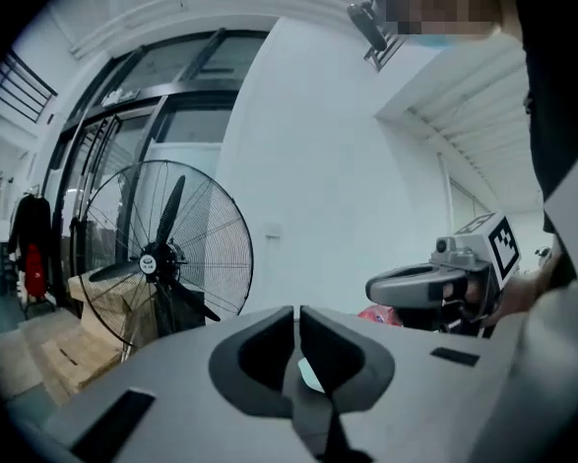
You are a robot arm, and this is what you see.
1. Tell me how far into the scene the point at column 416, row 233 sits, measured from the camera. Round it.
Around 106 cm.
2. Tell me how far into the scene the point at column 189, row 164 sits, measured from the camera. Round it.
Around 112 cm.
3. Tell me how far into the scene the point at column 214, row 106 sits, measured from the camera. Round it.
Around 120 cm.
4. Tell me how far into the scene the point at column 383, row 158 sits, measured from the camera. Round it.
Around 104 cm.
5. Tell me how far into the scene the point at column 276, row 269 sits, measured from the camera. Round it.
Around 86 cm.
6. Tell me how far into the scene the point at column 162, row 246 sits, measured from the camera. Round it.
Around 47 cm.
